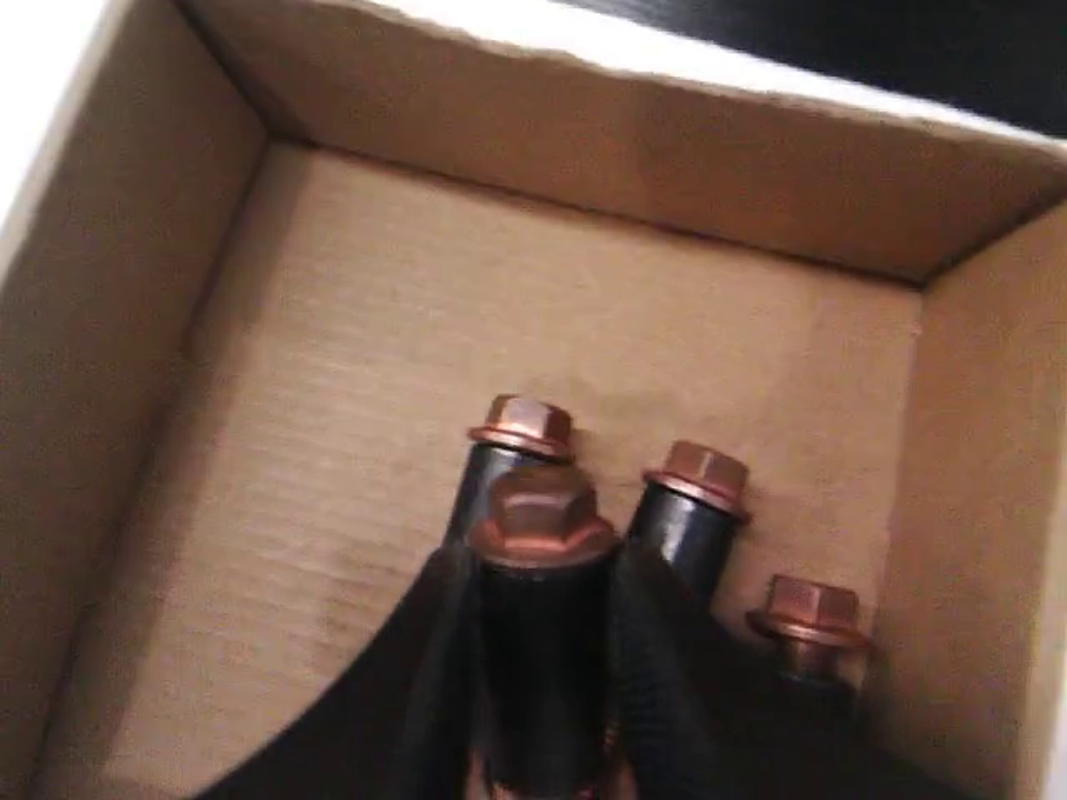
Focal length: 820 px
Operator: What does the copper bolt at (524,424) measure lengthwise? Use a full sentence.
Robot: Along its longest axis, the copper bolt at (524,424) measures 1.6 centimetres.
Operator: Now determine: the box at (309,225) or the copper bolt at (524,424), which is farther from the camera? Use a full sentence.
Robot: For the box at (309,225) versus the copper bolt at (524,424), the deeper object is the box.
